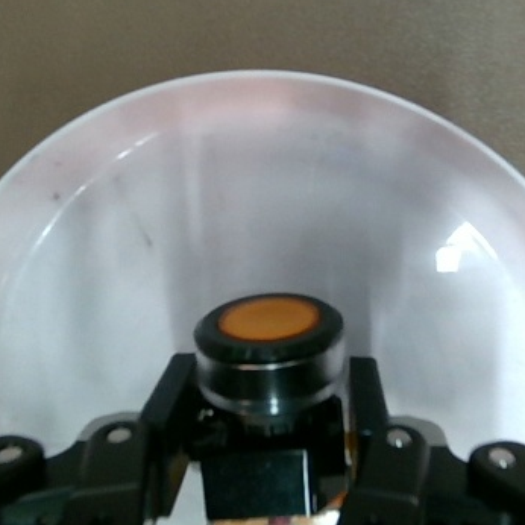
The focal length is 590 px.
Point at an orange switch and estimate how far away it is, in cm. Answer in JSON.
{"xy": [272, 336], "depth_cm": 12.8}
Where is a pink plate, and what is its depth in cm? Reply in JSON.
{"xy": [284, 176], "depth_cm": 15.2}
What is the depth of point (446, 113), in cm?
15.3
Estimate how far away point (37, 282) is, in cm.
15.9
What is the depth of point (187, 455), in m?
0.138
